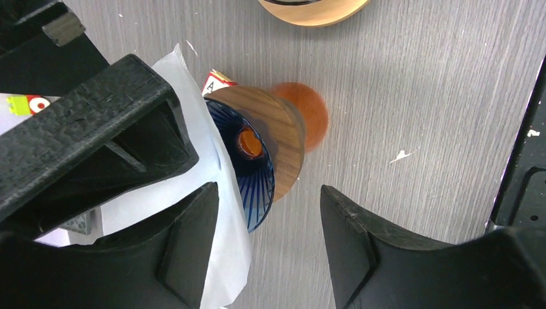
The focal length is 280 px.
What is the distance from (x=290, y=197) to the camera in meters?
0.38

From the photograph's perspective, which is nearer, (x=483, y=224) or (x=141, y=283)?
(x=141, y=283)

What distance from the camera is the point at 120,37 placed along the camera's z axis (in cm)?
39.9

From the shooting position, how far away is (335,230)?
110 millimetres

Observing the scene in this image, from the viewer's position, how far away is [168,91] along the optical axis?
0.267 feet

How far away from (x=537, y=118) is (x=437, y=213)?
132 millimetres

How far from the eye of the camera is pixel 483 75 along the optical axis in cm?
26.7

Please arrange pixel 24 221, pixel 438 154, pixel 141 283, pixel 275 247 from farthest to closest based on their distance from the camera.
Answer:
pixel 275 247 → pixel 438 154 → pixel 24 221 → pixel 141 283

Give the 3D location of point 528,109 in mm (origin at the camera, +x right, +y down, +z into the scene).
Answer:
(249, -46, 268)

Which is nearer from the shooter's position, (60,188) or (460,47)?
(60,188)

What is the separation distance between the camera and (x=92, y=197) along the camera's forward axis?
4.07 inches

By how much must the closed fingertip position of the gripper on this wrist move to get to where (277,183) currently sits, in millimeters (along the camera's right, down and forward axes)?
(6, 3, 61)

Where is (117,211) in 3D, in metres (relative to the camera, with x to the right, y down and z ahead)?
(-0.085, 0.030, 0.152)

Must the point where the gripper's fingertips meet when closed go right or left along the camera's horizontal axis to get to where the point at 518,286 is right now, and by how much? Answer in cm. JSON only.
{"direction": "right", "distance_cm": 3.2}

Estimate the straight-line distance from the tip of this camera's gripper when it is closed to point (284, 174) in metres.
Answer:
0.06

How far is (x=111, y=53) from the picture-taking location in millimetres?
412

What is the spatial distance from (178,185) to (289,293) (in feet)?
1.16

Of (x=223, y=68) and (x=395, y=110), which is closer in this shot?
(x=395, y=110)

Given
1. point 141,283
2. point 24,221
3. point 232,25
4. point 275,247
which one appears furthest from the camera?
point 275,247

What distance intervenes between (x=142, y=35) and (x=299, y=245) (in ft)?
1.21

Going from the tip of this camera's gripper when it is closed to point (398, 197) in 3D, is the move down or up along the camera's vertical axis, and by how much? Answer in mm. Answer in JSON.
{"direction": "down", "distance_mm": 32}

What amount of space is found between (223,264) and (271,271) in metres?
0.30

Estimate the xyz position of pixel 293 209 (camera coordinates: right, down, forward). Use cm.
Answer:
(2.9, 7.3, 38.2)

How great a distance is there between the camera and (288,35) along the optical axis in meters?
0.32

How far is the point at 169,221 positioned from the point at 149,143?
0.124ft

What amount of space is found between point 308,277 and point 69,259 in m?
0.41

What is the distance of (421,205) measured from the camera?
322 mm
